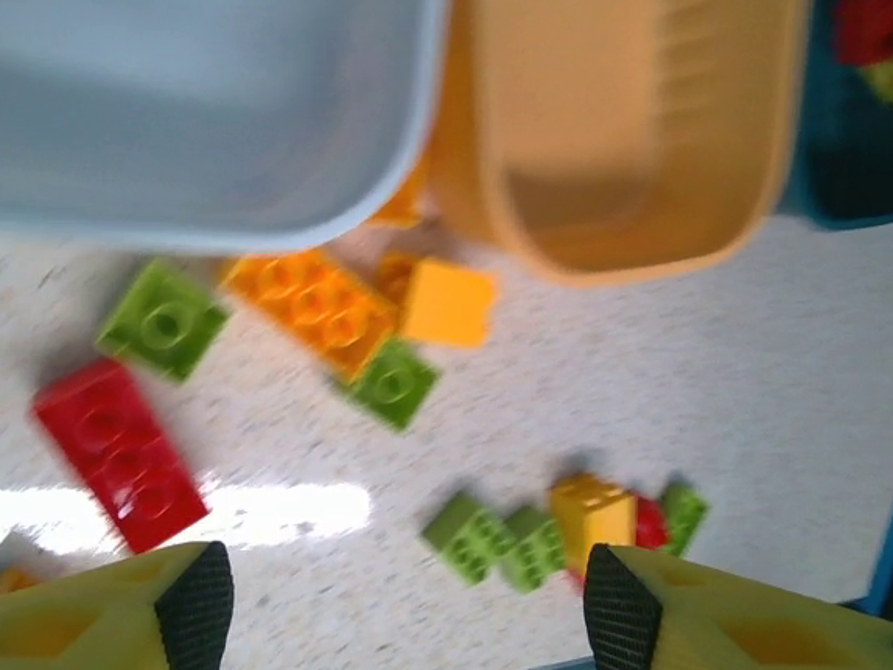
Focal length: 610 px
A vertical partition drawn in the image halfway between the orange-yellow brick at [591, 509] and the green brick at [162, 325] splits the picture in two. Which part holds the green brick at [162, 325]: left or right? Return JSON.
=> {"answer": "left"}
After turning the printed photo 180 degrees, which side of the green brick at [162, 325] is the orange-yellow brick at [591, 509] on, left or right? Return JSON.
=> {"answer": "left"}
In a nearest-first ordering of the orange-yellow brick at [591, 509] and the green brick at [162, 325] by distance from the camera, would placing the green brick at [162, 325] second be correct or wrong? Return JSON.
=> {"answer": "wrong"}
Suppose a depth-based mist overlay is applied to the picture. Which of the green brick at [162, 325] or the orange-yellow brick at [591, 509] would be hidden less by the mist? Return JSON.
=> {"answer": "the green brick"}
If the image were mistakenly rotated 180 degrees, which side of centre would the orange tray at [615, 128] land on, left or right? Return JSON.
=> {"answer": "left"}
